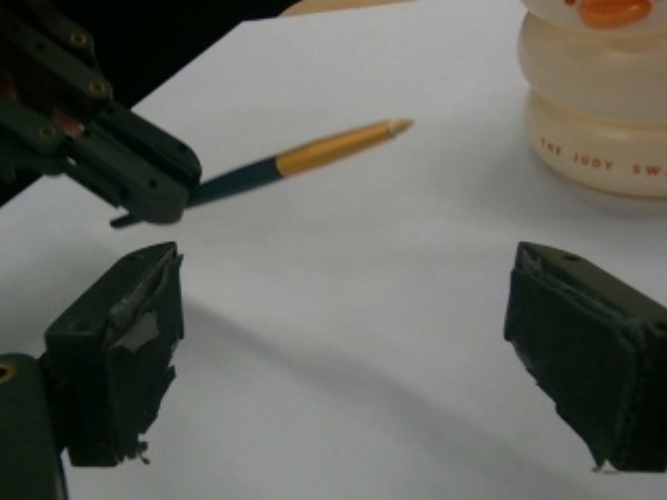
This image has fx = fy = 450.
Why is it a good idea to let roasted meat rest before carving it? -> Resting helps the meat hold on to its juices when it is cut.
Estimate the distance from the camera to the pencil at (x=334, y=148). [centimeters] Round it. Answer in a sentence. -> Seen from the camera, the pencil at (x=334, y=148) lies at a depth of 12 centimeters.
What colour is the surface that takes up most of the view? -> White or pale grey
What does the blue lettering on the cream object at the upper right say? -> The lettering is orange-red, not blue; it starts "THE JUDY".
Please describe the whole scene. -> Two dark gripper fingers reach in over a pale white surface. Beyond them, another dark mechanical part is at the left beside a two-toned pen, and a rounded cream object with orange lettering stands at the upper right.
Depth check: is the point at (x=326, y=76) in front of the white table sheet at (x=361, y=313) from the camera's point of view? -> no
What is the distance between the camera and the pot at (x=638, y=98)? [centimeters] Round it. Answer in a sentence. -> The pot at (x=638, y=98) has a depth from the camera of 15 centimeters.
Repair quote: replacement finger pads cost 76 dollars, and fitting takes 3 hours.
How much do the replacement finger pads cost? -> 76 dollars
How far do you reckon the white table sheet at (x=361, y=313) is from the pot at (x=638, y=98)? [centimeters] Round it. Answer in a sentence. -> Going straight from the white table sheet at (x=361, y=313) to the pot at (x=638, y=98) covers 12 centimeters.
